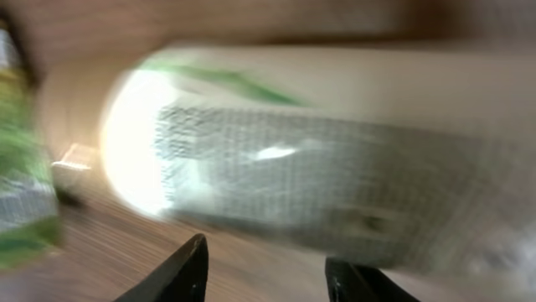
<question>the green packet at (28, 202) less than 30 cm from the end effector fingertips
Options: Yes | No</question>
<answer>Yes</answer>
